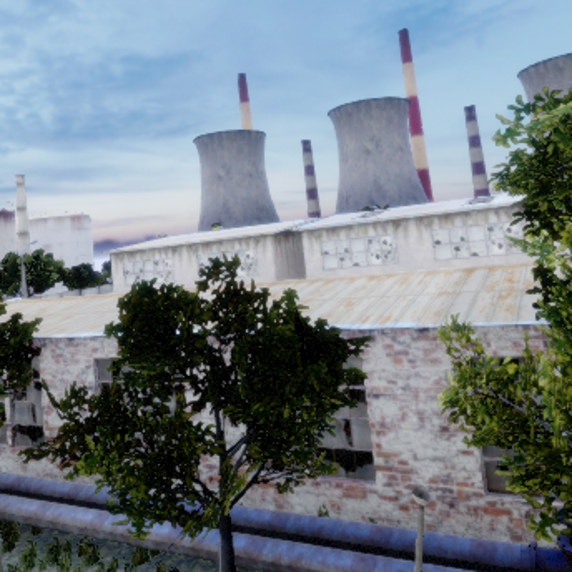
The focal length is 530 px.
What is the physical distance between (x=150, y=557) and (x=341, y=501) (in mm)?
4930

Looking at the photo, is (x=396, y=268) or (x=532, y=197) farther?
(x=396, y=268)

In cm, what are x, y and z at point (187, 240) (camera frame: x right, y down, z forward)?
(-825, -415, 4508)

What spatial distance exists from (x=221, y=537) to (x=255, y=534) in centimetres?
280

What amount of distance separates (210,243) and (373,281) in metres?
26.0

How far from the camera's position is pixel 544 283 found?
819 cm

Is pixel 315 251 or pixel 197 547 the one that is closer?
pixel 197 547

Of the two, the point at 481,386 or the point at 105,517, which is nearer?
the point at 481,386

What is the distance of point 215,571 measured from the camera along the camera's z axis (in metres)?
13.8

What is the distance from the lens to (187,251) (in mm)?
43995

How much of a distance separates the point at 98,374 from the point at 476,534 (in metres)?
12.1

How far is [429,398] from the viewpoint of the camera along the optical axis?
13320 millimetres

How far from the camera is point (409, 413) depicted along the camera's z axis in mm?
13605

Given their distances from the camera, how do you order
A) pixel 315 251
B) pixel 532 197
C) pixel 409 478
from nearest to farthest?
pixel 532 197 < pixel 409 478 < pixel 315 251

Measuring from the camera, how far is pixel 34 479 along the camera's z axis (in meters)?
17.1

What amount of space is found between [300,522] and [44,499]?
26.6 feet

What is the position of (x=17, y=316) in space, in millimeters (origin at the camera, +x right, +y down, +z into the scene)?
(-7247, 690, 15031)

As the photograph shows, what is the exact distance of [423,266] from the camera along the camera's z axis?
35.2 m

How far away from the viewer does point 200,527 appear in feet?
29.2

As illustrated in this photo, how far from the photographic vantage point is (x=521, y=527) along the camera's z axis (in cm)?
1279

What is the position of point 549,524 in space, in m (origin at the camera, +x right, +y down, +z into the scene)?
(3.43, 2.99, 7.46)

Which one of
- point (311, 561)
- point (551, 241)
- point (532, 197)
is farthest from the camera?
point (311, 561)

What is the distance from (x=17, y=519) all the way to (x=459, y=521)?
37.1ft
